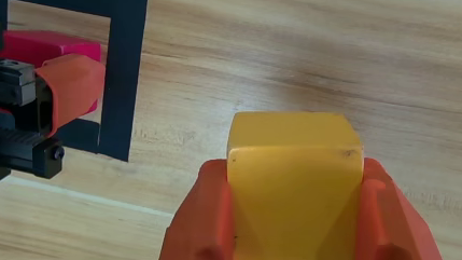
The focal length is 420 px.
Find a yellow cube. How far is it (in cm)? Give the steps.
Location: (293, 162)
Edge pixels: (232, 190), (359, 190)
Apparent span = 359 - 232 = 127 px
Actual span ≈ 4.0 cm
Depth = focal length * actual span / apparent span = 420 * 4.0 / 127 = 13.2 cm
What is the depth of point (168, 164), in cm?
25.8
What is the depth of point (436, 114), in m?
0.236
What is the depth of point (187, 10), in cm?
23.3
